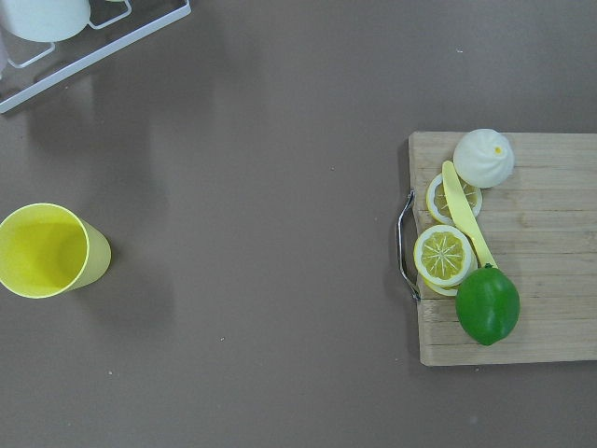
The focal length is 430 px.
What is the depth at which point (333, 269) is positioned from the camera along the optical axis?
44.4 cm

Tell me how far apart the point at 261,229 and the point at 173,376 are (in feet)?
0.55

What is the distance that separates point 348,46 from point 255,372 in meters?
0.36

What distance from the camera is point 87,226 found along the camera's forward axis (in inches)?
14.53

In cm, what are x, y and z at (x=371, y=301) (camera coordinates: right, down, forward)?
(7.4, 7.6, 44.3)

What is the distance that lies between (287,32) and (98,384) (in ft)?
1.34

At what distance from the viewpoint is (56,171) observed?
43.5 cm

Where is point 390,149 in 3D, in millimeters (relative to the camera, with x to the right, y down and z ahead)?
(98, -82, 465)

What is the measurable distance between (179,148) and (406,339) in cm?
30.3

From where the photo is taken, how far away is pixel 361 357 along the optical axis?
0.43 metres

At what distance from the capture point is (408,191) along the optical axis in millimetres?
461

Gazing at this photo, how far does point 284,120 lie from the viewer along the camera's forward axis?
460mm

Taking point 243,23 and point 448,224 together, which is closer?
point 448,224

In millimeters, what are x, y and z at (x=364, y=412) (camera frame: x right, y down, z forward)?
(64, 183, 428)

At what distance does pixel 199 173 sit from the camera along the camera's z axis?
446 mm

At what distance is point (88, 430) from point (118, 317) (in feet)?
0.35

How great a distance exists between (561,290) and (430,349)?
5.95 inches

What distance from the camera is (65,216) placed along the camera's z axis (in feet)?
1.23

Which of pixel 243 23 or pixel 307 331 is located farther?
pixel 243 23

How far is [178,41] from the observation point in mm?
463
